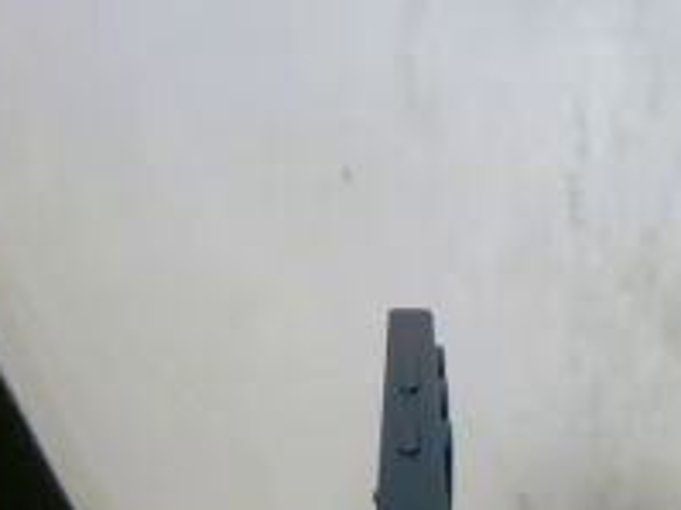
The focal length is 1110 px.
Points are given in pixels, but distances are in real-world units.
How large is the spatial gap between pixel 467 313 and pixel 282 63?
133 millimetres

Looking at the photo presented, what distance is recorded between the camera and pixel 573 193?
1.363ft

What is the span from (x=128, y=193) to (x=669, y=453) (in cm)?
28.3

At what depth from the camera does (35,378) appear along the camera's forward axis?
0.45m

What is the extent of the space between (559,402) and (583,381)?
0.050 feet

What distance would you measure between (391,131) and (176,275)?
9.9 cm

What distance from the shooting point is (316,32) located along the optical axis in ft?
1.21

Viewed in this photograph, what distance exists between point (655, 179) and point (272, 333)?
16.0 cm

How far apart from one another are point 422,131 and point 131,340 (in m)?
0.14

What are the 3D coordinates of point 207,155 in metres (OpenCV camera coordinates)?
(-0.044, -0.033, 0.394)

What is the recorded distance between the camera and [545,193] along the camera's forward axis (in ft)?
1.36

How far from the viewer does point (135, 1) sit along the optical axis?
1.174 ft

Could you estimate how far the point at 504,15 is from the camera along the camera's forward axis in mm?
369

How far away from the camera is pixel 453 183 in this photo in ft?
1.34

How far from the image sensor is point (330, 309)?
0.44 meters

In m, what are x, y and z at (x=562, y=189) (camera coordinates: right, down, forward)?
(0.084, -0.024, 0.414)

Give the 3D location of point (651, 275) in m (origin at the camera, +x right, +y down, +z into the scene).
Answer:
(0.127, 0.008, 0.445)

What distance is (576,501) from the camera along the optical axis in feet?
1.75
